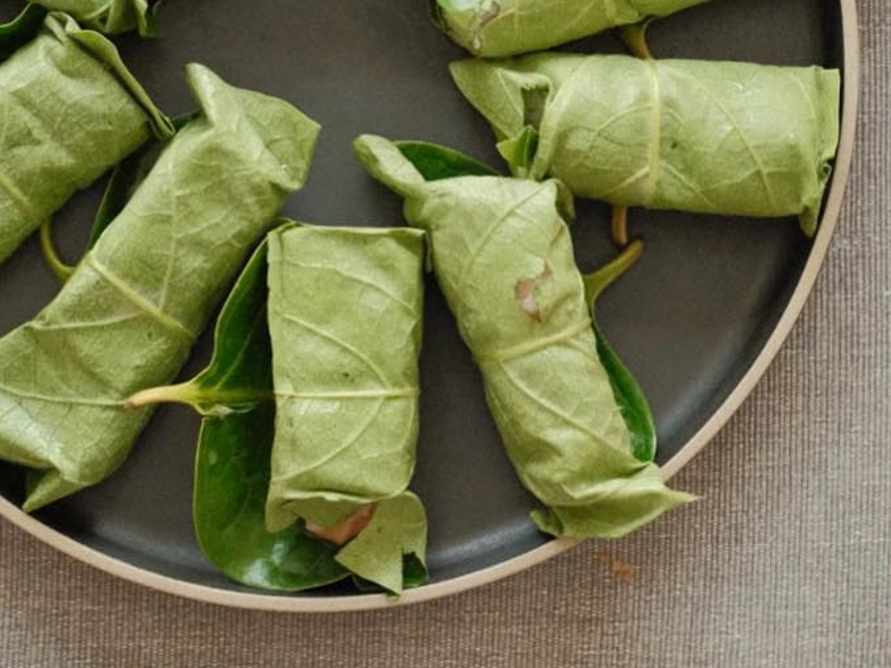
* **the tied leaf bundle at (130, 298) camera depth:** 63.0 cm.
